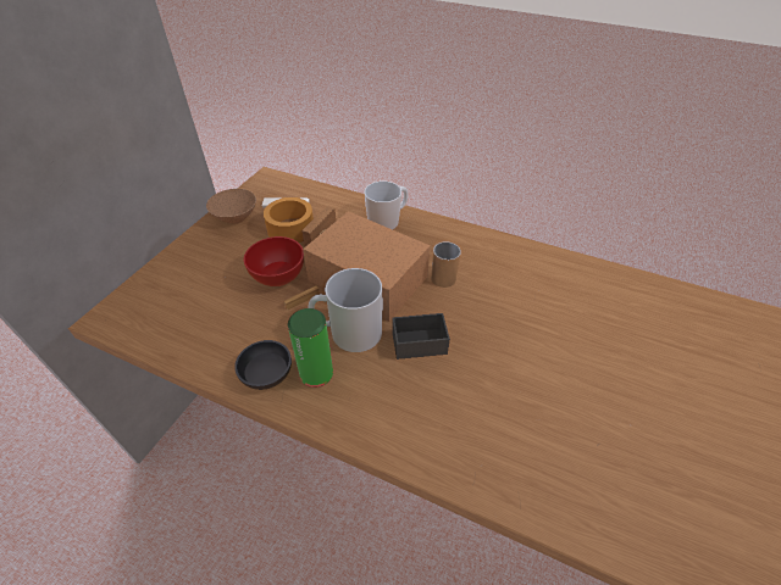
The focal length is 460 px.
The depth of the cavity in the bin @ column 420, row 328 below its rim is 0.038 meters.
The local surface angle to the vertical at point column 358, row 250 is 90°.
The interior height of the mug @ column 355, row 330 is 0.108 meters.
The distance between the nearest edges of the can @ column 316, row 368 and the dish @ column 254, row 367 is 0.012 meters.
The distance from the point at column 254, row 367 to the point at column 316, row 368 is 0.126 meters.
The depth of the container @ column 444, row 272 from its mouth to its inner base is 0.069 meters.
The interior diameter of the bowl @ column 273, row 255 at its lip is 0.104 meters.
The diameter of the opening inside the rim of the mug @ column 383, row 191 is 0.073 meters.
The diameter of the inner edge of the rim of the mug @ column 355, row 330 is 0.084 meters.
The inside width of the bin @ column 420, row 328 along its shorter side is 0.051 meters.
